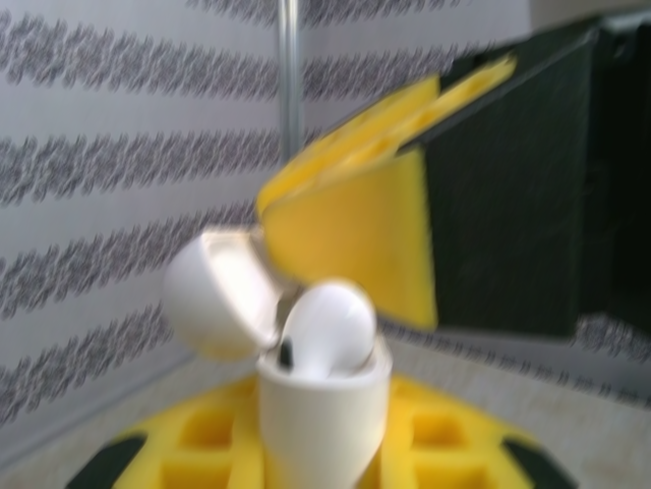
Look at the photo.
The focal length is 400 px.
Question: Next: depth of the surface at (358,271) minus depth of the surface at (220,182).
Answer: -65.3 cm

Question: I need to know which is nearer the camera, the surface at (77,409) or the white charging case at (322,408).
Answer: the white charging case at (322,408)

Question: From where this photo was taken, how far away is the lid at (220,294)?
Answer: 5.9 cm

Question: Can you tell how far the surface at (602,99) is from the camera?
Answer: 8.3 cm

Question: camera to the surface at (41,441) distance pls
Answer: 52.1 cm

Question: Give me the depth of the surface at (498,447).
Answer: 5.9 cm

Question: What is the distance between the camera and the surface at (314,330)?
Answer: 6.2 cm

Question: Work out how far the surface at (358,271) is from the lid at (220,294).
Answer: 3.0 cm

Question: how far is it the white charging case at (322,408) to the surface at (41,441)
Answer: 63.8 cm

